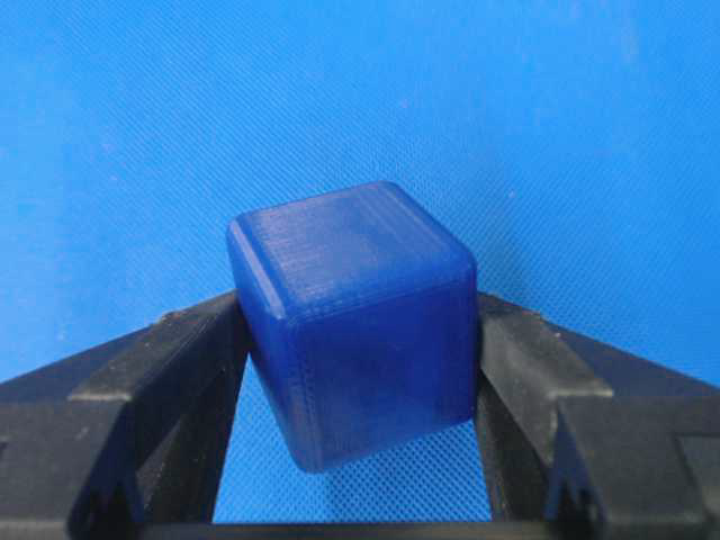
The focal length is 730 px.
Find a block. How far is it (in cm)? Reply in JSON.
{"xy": [354, 322], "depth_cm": 11.7}
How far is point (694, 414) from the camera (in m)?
0.084
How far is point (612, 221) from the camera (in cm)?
19.2
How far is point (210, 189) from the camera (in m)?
0.194
